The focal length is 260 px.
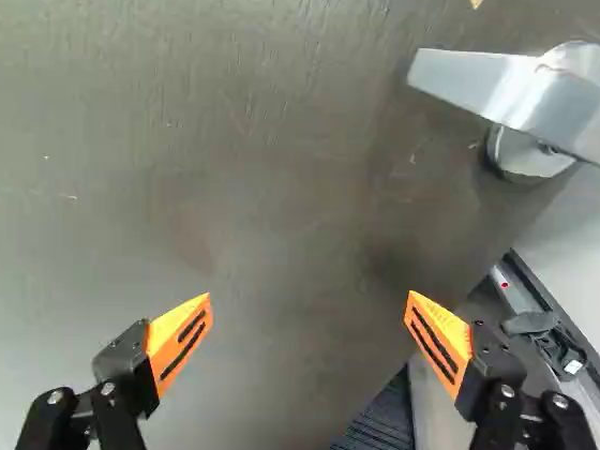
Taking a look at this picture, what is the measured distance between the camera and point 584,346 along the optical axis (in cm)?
45.2

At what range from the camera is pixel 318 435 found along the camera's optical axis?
1.335 feet

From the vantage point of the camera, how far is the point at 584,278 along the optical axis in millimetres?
516

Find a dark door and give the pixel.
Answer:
[242, 145]

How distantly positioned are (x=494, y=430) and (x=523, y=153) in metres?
0.169

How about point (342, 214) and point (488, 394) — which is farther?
point (342, 214)

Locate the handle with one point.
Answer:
(489, 80)

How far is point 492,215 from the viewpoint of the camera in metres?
0.209

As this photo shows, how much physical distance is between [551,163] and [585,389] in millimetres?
536

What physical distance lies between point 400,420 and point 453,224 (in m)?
1.097

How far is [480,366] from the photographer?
10.6 cm

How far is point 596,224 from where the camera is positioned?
536 millimetres

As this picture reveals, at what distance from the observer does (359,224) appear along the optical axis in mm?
192

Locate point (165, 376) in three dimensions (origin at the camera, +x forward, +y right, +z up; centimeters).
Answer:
(12.5, -6.8, -7.7)

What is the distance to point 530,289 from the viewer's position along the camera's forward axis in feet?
2.067

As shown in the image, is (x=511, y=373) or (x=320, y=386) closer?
(x=511, y=373)

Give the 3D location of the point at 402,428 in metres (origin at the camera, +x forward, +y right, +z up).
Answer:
(0.916, 0.393, -0.782)

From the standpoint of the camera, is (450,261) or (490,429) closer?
(490,429)

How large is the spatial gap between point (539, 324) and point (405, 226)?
1.766ft

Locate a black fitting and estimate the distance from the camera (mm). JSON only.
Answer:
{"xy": [553, 346], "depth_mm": 476}
